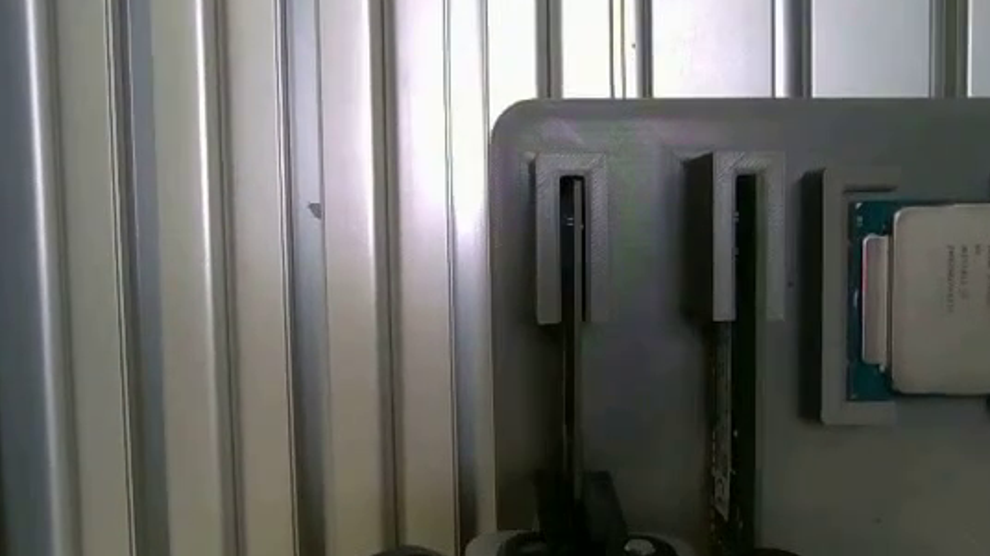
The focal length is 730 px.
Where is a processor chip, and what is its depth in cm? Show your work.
Pixel: (963, 290)
Opposite edges: (963, 203), (965, 393)
Size in pixels = sqrt((965 - 963)**2 + (393 - 203)**2) = 190 px
Physical size ~ 4.2 cm
Distance = focal length * physical size / size in pixels = 730 * 4.2 / 190 = 16.1 cm
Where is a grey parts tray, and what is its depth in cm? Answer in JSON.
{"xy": [966, 503], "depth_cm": 17.6}
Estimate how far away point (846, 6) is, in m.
0.177
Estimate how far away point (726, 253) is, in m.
0.149
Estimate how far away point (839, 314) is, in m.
0.163
